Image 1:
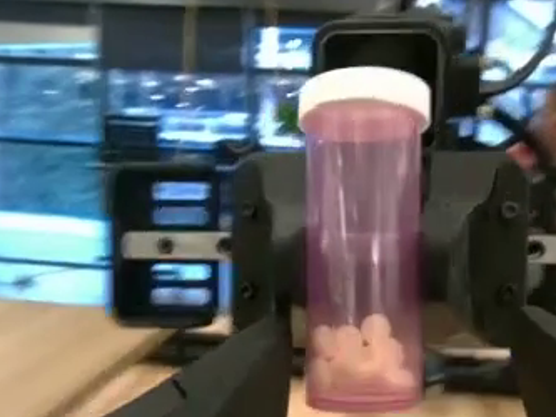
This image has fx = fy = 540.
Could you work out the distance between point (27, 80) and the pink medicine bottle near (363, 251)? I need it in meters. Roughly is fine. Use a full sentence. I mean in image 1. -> The real-world distance between point (27, 80) and the pink medicine bottle near (363, 251) is approximately 4.7 m.
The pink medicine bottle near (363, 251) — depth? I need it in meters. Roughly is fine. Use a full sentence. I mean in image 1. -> The estimated depth of the pink medicine bottle near (363, 251) from the camera is 0.1 m.
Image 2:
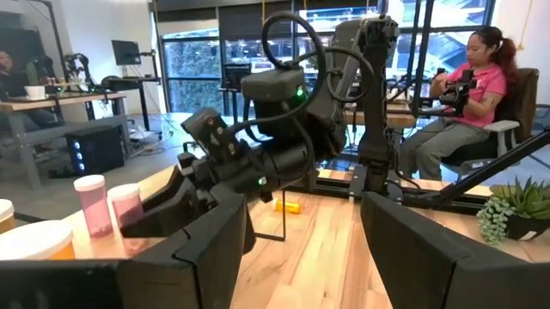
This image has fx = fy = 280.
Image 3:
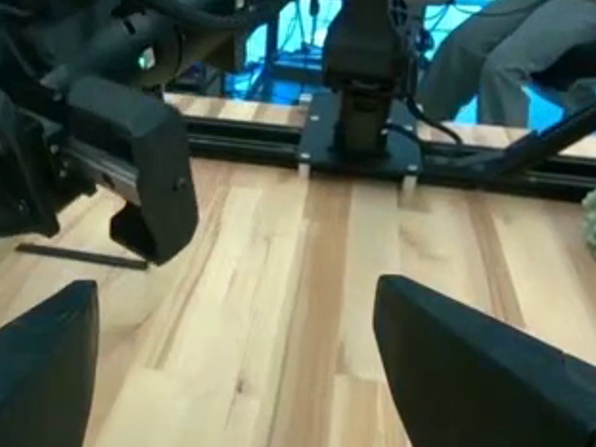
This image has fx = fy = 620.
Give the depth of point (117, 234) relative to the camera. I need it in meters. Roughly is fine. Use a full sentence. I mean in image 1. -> Point (117, 234) has a depth from the camera of 0.2 m.
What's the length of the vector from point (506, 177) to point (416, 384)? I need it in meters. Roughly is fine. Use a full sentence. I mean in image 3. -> The actual distance between point (506, 177) and point (416, 384) is close to 0.6 m.
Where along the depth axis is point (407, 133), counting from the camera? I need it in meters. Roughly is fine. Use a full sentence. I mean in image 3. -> From the lens, point (407, 133) is about 0.7 m away.
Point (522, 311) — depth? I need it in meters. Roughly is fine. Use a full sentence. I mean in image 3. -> Seen from the camera, point (522, 311) lies at a depth of 0.5 m.
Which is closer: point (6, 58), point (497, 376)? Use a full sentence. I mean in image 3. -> Of the two, point (6, 58) and point (497, 376), the one nearest the camera is point (497, 376).
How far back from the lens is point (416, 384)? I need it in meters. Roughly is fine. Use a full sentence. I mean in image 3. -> Relative to the camera, point (416, 384) sits at a depth of 0.1 m.
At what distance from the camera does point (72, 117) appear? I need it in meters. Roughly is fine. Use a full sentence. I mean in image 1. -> Point (72, 117) lies at roughly 4.3 m from the camera.
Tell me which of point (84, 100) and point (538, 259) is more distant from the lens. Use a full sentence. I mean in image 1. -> As for point (84, 100) and point (538, 259), the farther away is point (84, 100).
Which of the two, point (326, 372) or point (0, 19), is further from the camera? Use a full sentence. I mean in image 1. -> Depth comparison of point (326, 372) and point (0, 19): the farther is point (0, 19).
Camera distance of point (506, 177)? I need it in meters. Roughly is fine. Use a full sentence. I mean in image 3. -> The photo places point (506, 177) at a depth of 0.7 m.
